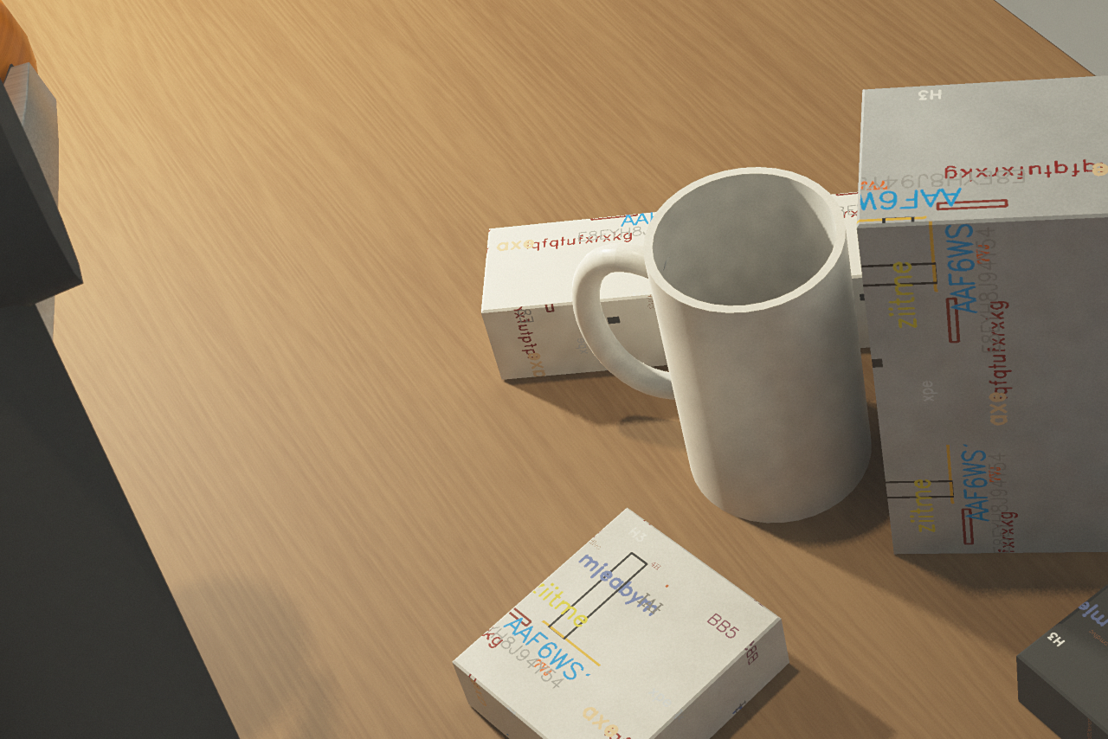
Taking depth into account, the mug at 750,362 and the box at 624,646 are 0.102 m apart.
Taking depth into account, point 716,662 and point 729,441 are 0.080 m apart.
Taking depth into account, point 551,3 and point 62,507 are 0.617 m apart.
Taking depth into account, point 528,716 and point 162,543 are 0.185 m apart.
As far as I can tell, the box at 624,646 is 0.699 m from the camera.
The camera is separated from point 528,716 by 0.688 m.
Along the camera's viewing axis, point 729,441 is 0.726 m out.
Point 162,543 is at a depth of 0.801 m.
